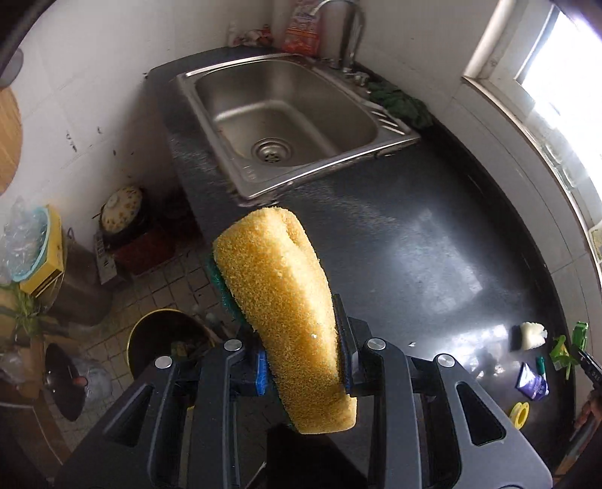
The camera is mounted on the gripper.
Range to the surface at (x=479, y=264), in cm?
Somewhere near 31.5 cm.
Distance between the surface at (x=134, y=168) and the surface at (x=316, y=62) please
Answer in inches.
Around 32.6 in, point to point.
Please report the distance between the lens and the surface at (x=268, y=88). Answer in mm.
The camera is 590 mm from the surface at (x=268, y=88).
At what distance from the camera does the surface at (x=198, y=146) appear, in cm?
I'd estimate 33.3 cm.
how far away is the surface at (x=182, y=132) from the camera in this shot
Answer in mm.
345 mm from the camera.
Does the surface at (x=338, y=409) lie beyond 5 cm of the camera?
Yes
